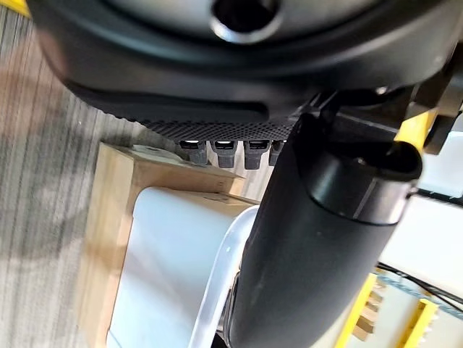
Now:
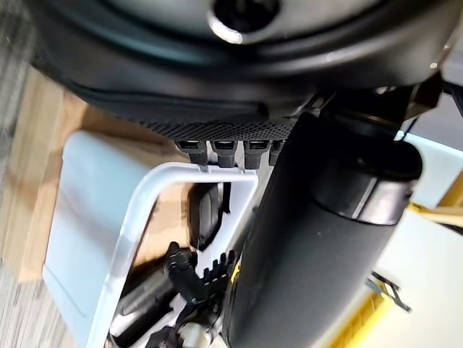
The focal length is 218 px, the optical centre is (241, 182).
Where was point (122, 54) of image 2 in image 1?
on the gripper
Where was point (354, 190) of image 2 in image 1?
on the gripper
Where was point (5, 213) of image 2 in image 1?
[83, 282]
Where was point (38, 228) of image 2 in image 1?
[114, 295]
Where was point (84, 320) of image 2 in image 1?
out of view
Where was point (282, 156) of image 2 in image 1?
on the gripper
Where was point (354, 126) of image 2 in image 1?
on the gripper
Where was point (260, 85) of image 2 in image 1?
on the gripper
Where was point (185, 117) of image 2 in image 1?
on the gripper
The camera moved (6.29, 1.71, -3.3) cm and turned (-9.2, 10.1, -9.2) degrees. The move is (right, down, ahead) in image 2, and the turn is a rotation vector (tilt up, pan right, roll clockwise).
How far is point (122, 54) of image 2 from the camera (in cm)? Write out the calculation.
In image 1: it moves with the camera, so can't triangulate
Estimated depth ≈ 4.7 cm
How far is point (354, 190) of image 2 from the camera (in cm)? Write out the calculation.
In image 1: it moves with the camera, so can't triangulate
Estimated depth ≈ 5.1 cm
